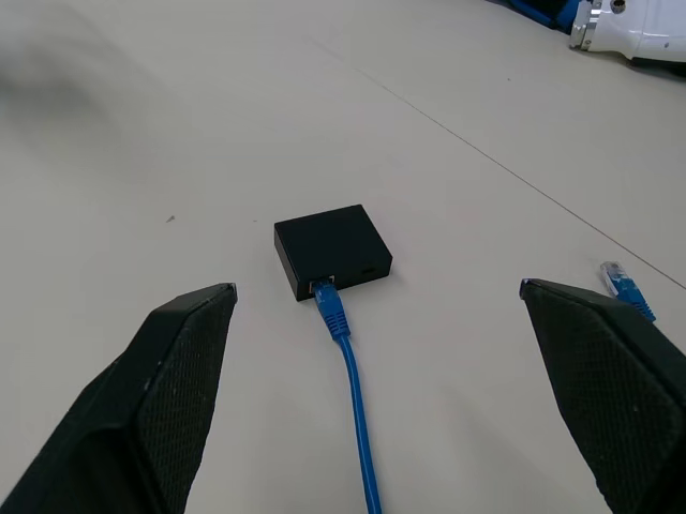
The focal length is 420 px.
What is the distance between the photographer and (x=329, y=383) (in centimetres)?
18.5

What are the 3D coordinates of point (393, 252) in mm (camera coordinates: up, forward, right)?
(0, 245, 32)

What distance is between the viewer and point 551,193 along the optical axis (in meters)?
0.31

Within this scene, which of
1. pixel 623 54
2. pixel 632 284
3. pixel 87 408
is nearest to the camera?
pixel 87 408

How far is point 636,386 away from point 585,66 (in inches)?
19.99

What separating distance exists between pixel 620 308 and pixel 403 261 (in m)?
0.17

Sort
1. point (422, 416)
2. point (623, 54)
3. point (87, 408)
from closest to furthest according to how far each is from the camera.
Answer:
point (87, 408) < point (422, 416) < point (623, 54)

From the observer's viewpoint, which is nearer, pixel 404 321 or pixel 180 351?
pixel 180 351

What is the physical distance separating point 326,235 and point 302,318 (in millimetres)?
49

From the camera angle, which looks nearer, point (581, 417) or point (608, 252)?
point (581, 417)

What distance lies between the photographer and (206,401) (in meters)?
0.08

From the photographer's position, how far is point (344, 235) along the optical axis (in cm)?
23.3

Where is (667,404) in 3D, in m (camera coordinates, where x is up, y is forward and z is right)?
(-0.022, 0.060, 0.047)

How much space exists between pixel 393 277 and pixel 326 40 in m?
0.31

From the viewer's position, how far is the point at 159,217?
0.807 ft

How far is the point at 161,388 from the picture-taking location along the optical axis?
63mm

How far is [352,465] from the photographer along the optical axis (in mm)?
161

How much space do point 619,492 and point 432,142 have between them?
0.958 ft

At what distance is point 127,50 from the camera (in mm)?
378

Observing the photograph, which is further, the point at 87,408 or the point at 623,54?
the point at 623,54

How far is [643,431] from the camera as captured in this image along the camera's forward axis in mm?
62

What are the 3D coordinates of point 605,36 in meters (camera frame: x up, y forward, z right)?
(0.245, 0.478, 0.303)
